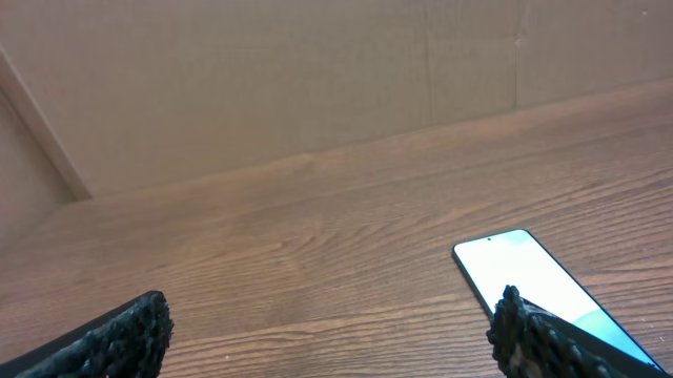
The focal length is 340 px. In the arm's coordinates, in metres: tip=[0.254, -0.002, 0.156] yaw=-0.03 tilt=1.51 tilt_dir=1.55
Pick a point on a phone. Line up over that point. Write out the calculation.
Phone: at (503, 258)
Going straight down, the gripper lands: below the picture
Error right in the picture ≈ 0.122 m
Error up in the picture ≈ 0.172 m
Picture right, in the arm's axes = (cos(yaw), sin(yaw)) = (cos(-0.03), sin(-0.03)) = (1.000, -0.030)
Picture up, in the arm's axes = (-sin(yaw), cos(yaw)) = (0.030, 1.000)
Move = error right · picture right + error up · picture up = 0.122 · (1.000, -0.030) + 0.172 · (0.030, 1.000) = (0.127, 0.168) m
New position = tip + move = (0.254, -0.002) + (0.127, 0.168) = (0.381, 0.166) m
Length of the move = √(0.127² + 0.168²) = 0.211 m
Lined up before the move (within 0.02 m)? 0.211 ≥ 0.02, so no
